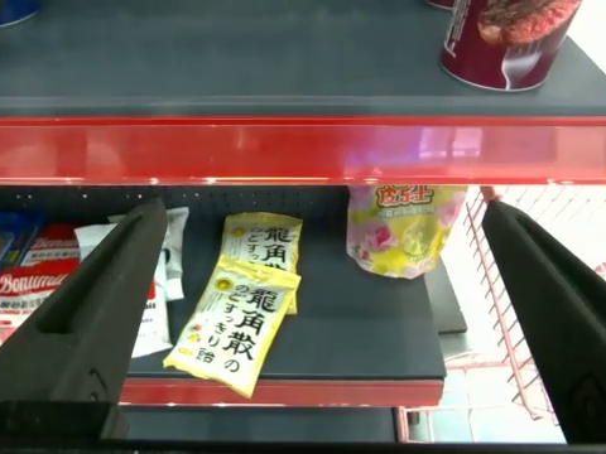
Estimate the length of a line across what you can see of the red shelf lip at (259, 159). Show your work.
True size ~ 3.7 cm
Edge pixels: (259, 119), (260, 181)
Apparent size = sqrt((260 - 259)**2 + (181 - 119)**2) = 62 px
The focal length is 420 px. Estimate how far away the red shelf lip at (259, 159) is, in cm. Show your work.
Distance from the camera = focal length * true size / apparent size = 420 * 3.7 / 62 = 25.1 cm
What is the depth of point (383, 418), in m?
0.888
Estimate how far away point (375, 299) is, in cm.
64.3
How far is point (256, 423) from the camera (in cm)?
88.7
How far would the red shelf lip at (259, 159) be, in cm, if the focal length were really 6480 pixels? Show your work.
Distance from the camera = focal length * true size / apparent size = 6480 * 3.7 / 62 = 386.7 cm
